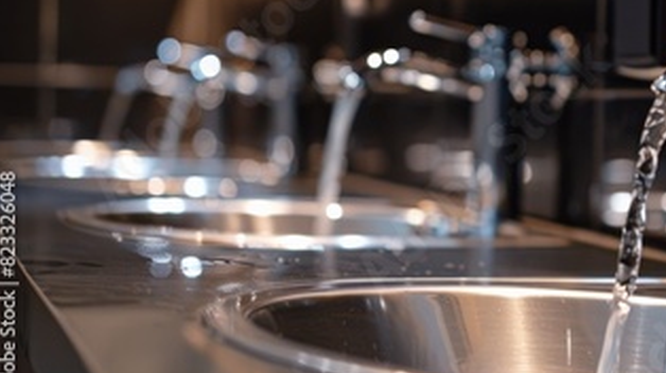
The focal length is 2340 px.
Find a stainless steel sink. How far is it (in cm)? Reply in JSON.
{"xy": [285, 223], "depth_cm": 209.5}
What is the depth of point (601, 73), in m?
1.640
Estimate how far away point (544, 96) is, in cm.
175.3
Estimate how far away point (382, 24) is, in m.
2.265
